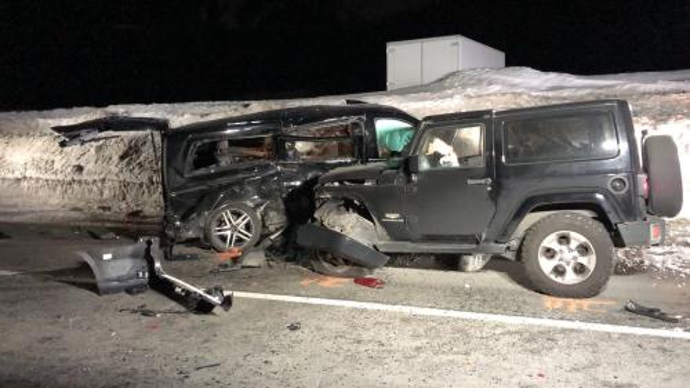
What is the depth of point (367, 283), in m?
7.146
